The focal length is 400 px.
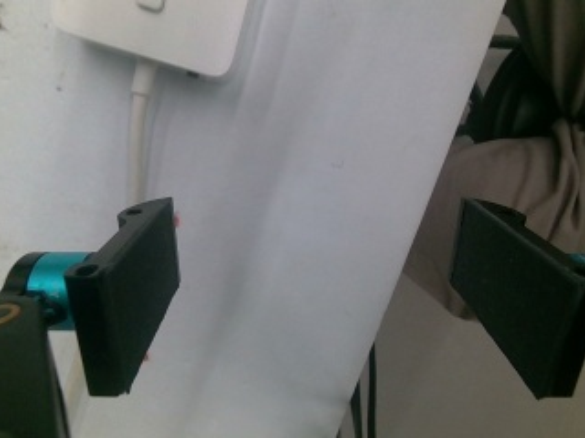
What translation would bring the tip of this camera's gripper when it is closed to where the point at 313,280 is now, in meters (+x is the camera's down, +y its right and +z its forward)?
(0.031, 0.007, 0.136)

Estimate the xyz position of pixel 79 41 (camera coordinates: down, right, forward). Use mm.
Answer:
(-94, -113, 205)

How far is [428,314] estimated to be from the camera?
105.2 centimetres

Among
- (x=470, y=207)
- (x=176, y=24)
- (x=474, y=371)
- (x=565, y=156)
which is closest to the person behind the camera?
(x=470, y=207)

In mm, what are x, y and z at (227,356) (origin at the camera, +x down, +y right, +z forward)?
(90, -43, 258)

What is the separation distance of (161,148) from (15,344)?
0.178 metres

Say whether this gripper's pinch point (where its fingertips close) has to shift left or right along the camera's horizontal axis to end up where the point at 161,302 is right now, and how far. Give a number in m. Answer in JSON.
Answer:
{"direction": "left", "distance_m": 0.038}

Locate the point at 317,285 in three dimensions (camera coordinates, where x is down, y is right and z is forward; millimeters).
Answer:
(42, 15, 251)

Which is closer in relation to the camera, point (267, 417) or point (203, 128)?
point (203, 128)

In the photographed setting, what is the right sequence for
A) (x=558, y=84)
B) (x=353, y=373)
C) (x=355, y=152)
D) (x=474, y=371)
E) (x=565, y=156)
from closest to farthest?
(x=355, y=152), (x=353, y=373), (x=565, y=156), (x=558, y=84), (x=474, y=371)

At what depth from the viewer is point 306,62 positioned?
0.717 ft

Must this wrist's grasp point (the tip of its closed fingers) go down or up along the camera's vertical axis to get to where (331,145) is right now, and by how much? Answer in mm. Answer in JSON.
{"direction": "up", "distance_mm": 50}

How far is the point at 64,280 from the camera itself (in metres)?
0.070

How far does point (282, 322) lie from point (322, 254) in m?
0.052

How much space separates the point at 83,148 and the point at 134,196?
1.51 inches

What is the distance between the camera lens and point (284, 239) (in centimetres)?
24.2

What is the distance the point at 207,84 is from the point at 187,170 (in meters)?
0.049

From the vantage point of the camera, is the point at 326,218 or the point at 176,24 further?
the point at 326,218

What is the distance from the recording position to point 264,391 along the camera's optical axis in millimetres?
266

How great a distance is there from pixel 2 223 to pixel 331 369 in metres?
0.222

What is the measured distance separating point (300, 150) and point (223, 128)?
45mm

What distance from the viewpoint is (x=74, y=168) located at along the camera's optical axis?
0.220 meters

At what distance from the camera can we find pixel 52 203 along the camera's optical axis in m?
0.224

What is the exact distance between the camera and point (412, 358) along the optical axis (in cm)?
108.1

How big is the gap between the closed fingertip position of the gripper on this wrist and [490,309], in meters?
0.047

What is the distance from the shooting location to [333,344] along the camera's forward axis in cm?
26.2

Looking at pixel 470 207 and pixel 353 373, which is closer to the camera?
pixel 470 207
